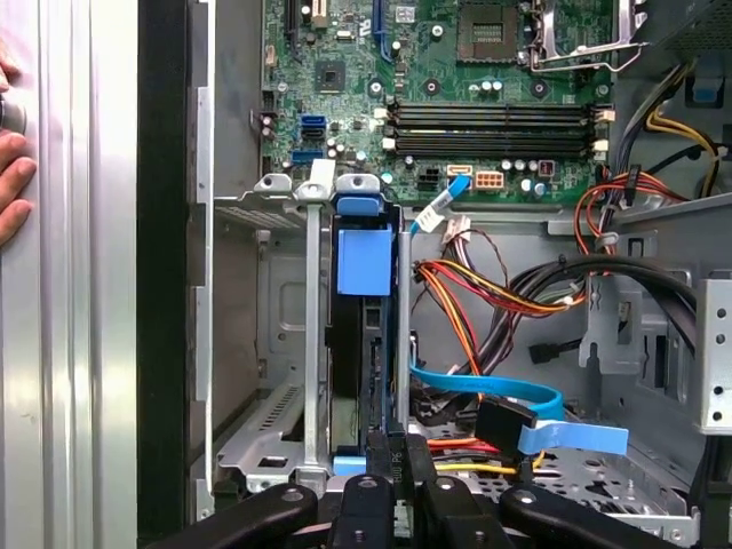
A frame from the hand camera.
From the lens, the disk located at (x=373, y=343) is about 7.4 inches away.
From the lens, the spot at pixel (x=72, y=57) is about 13.5 inches away.
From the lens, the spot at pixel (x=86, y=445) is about 13.9 inches away.
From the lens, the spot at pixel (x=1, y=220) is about 13.3 inches away.
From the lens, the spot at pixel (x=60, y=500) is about 14.0 inches away.
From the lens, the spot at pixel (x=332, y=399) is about 7.4 inches away.
